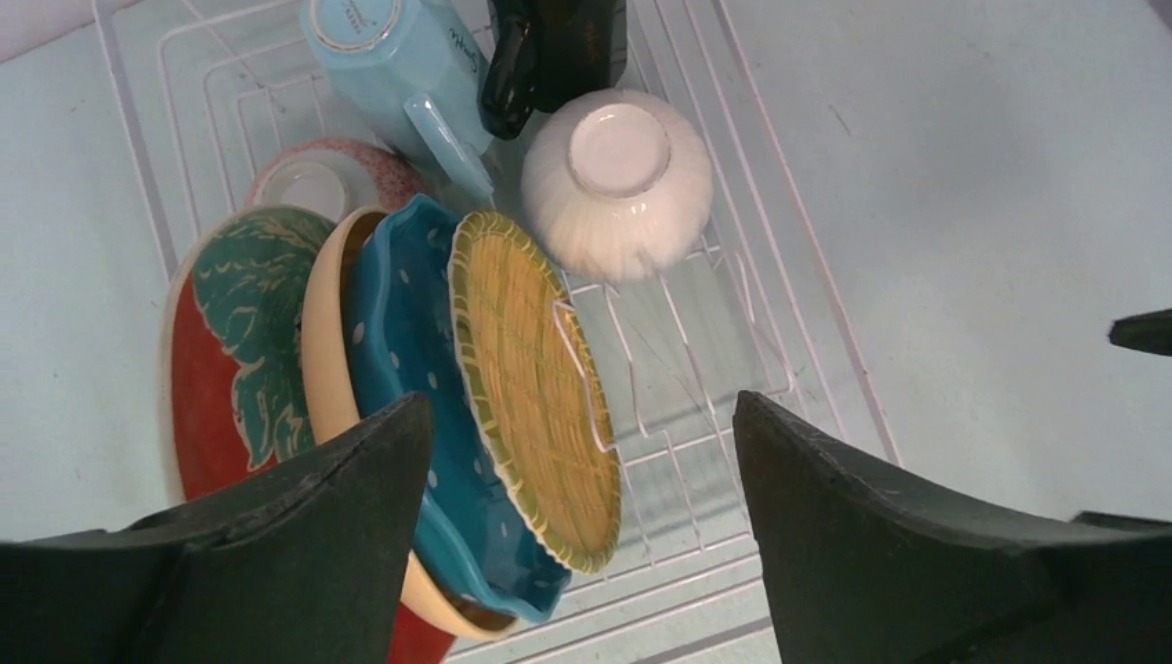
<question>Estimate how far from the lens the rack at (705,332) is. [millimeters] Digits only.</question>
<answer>391</answer>
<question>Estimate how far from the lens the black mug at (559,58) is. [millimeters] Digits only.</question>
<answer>324</answer>
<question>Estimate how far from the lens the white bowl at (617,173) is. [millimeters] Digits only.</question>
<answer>311</answer>
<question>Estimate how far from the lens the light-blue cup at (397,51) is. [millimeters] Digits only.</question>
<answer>278</answer>
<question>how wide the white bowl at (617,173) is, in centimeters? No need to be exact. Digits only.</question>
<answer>11</answer>
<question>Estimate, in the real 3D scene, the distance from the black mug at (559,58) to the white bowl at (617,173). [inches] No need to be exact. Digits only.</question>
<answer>3</answer>
